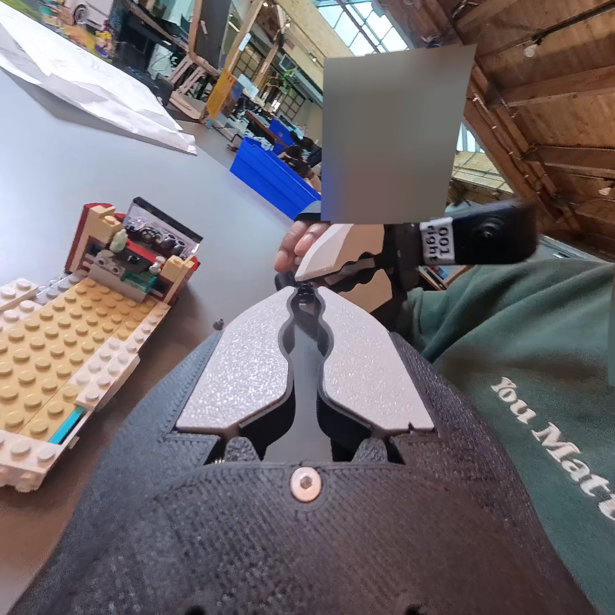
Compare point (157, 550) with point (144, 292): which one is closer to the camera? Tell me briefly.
Comparing how far point (157, 550) and point (144, 292) are from the camera, the nearer is point (157, 550).
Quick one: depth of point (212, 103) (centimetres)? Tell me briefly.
Point (212, 103) lies at roughly 93.4 centimetres from the camera.
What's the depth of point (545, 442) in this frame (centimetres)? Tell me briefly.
The range from the camera to point (545, 442) is 17.3 centimetres.
